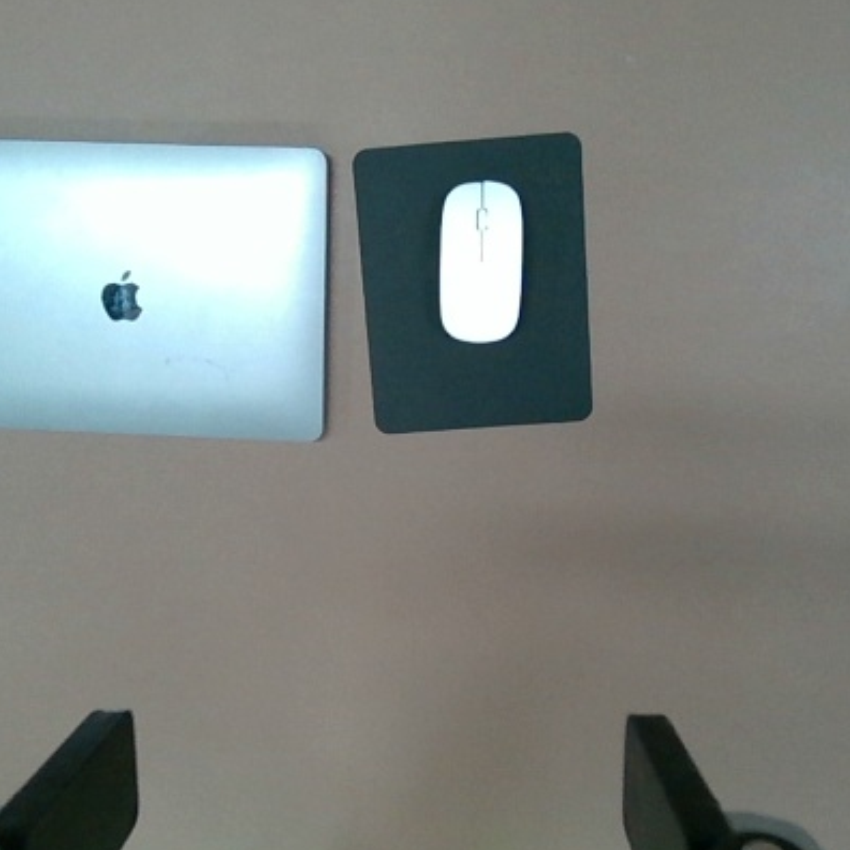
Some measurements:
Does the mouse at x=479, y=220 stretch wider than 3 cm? Yes.
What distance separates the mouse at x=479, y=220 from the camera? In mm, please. The camera is 589 mm from the mouse at x=479, y=220.
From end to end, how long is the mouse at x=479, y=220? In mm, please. Roughly 114 mm at its longest.
